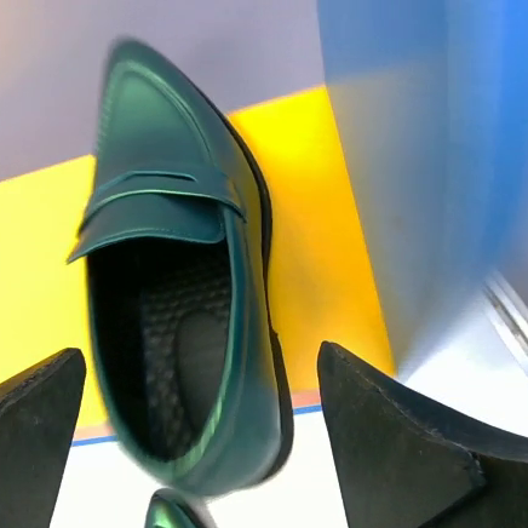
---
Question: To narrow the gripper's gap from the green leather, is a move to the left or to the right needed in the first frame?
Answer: Left.

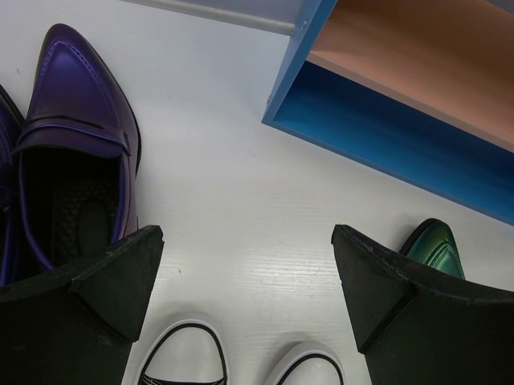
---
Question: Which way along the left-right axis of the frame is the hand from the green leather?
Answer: Left.

